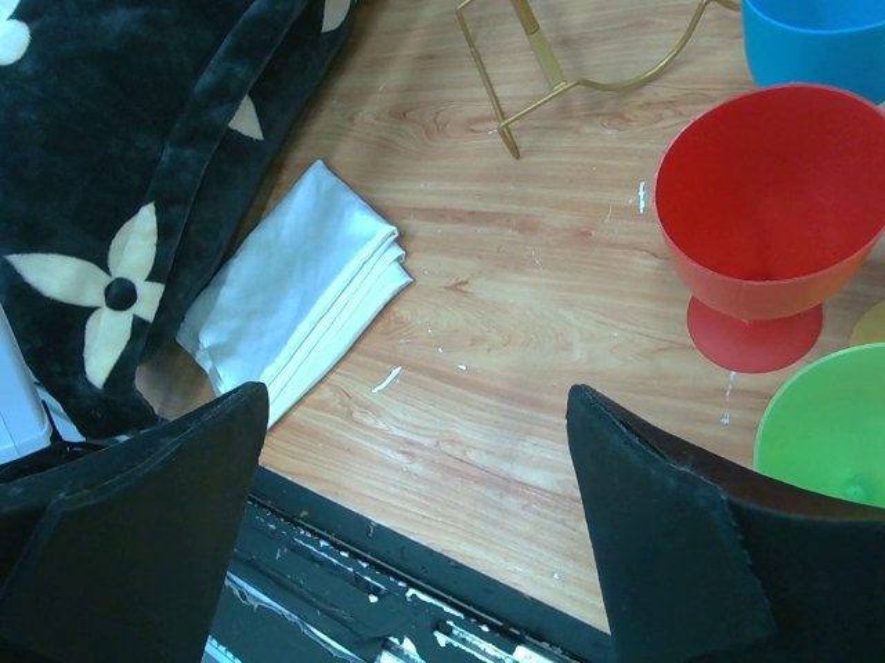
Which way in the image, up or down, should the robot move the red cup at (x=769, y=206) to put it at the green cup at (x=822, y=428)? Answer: down
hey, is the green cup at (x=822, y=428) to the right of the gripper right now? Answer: yes
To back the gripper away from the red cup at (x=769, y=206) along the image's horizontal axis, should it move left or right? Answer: left
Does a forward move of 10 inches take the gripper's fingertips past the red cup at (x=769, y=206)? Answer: yes
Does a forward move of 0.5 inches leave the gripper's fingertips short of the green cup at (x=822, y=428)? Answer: yes
